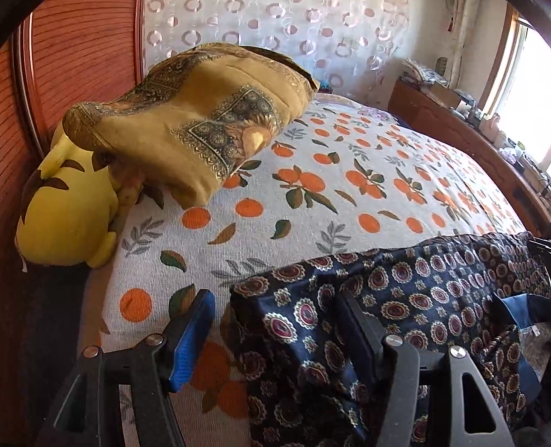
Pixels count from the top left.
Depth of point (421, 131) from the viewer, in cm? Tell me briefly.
The camera is separated from point (421, 131) by 156.9 cm.

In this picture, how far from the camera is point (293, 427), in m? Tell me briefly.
Point (293, 427) has a depth from the camera of 0.072 m.

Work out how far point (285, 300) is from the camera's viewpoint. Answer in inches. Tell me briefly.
Point (285, 300) has a depth from the camera of 3.9 in.

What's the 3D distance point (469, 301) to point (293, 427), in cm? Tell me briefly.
Going straight from point (469, 301) to point (293, 427) covers 15.8 cm.

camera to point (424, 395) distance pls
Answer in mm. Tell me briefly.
Relative to the camera, point (424, 395) sits at a depth of 81 mm.

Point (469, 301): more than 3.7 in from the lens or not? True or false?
True.

